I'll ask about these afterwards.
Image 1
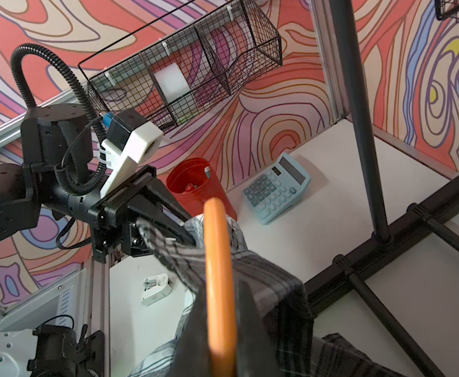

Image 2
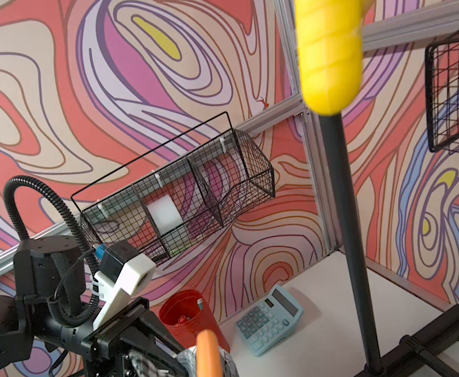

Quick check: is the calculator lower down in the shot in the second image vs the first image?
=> yes
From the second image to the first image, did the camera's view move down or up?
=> down
